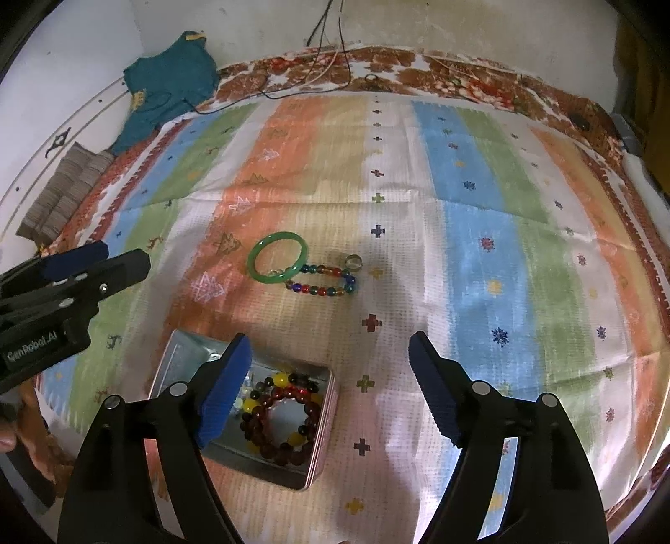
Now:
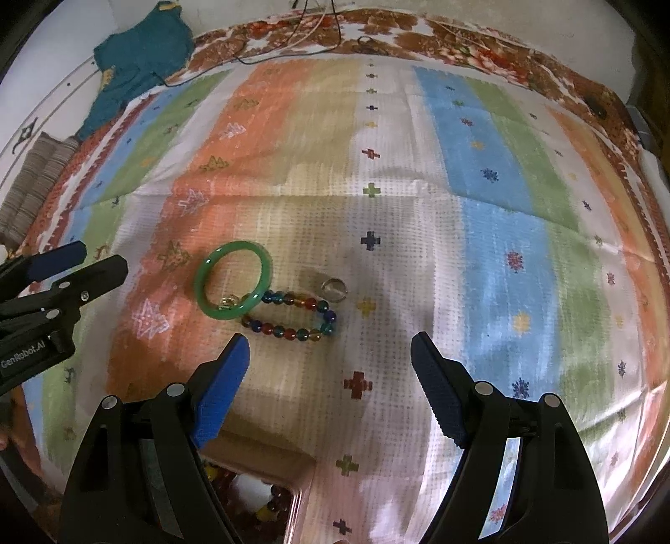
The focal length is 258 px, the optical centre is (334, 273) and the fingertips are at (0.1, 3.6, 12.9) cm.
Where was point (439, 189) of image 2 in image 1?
[427, 195]
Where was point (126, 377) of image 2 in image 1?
[180, 331]
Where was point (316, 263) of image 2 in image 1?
[339, 246]
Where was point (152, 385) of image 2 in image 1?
[204, 336]
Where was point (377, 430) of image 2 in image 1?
[387, 352]
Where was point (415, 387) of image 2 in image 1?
[414, 324]
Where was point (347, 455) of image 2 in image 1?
[365, 375]
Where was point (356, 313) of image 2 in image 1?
[369, 277]
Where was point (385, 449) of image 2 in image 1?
[394, 367]
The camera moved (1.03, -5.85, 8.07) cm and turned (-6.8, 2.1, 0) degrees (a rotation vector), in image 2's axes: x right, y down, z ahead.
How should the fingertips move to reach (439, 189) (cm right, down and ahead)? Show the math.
Same point in image 1: (427, 195)
Lens distortion: large, but it mostly cancels out here
Without the rotation = (427, 195) rotated by (6.8, -2.1, 0) degrees = (420, 161)
Parallax in y = 161 − 189 = -28 px
Pixels from centre = 161 − 273 = -112 px
Depth = (focal length × move down − pixels from centre × move ahead) ÷ parallax = (258 × (-5.85) − (-112) × 8.07) ÷ (-28) = (-1509.3 − (-903.84)) ÷ (-28) = -605.46 ÷ (-28) = 21.6 cm
Right of the camera ≈ 9.7 cm
Down from the camera ≈ -7.8 cm
Offset = (right, down, depth) − fingertips = (9.7, -7.8, 21.6) − (0.1, 3.6, 12.9) = (9.6, -11.4, 8.7) cm
Is that point where the fingertips would close? no
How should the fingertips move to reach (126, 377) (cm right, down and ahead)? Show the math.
Same point in image 1: (180, 331)
Lens distortion: too large to triangulate
Estimated depth ≈ 16.4 cm
Right of the camera ≈ -19.1 cm
Down from the camera ≈ 9.5 cm
Offset = (right, down, depth) − fingertips = (-19.1, 9.5, 16.4) − (0.1, 3.6, 12.9) = (-19.2, 5.9, 3.5) cm
Is that point where the fingertips would close? no
